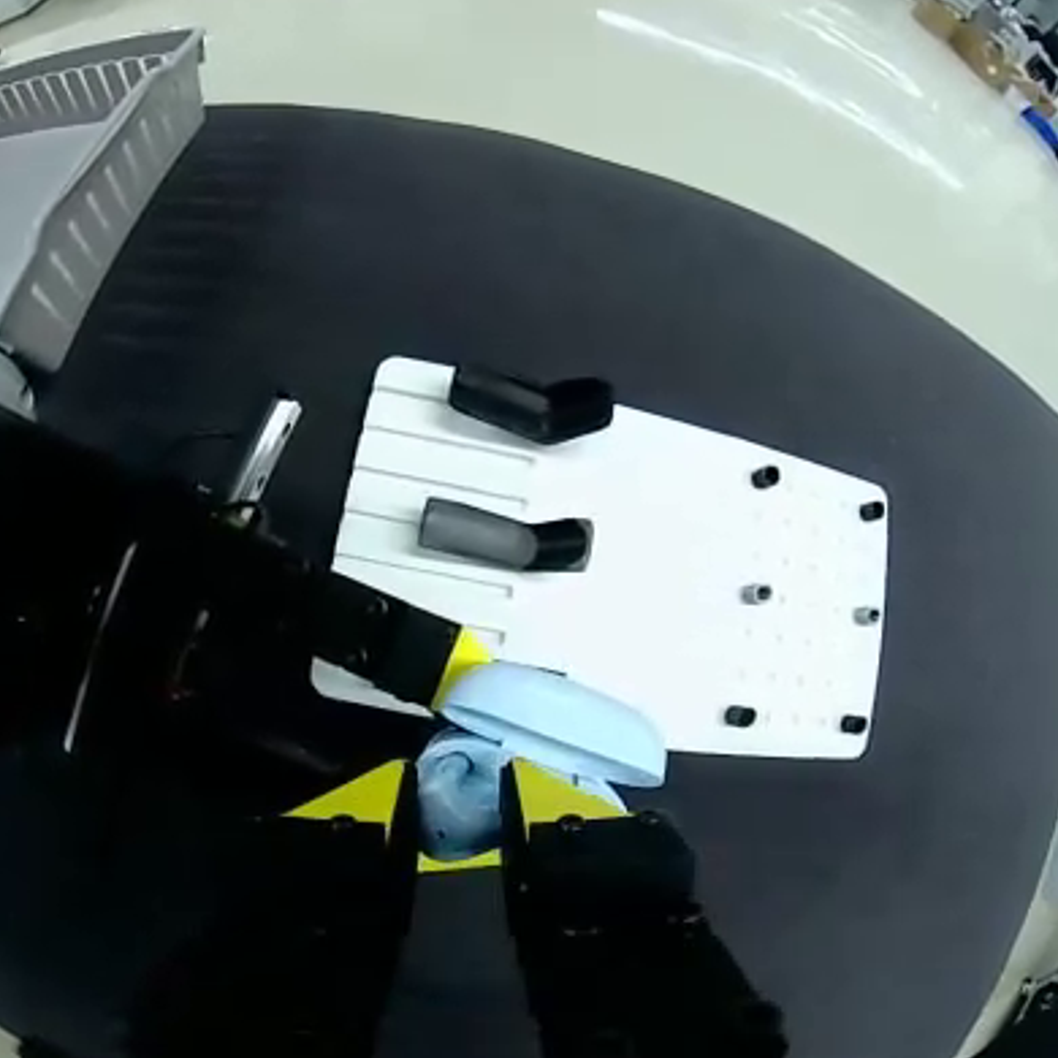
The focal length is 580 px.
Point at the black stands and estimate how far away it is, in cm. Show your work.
Pixel: (505, 538)
Opposite edges: (418, 526), (590, 551)
Size in the image = √((590 - 418)² + (551 - 526)²) = 174 px
Actual size ≈ 6.7 cm
Distance from the camera = focal length · actual size / size in the image = 580 · 6.7 / 174 = 22.3 cm
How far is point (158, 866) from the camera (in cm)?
21.6
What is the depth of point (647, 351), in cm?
27.9
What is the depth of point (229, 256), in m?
0.264
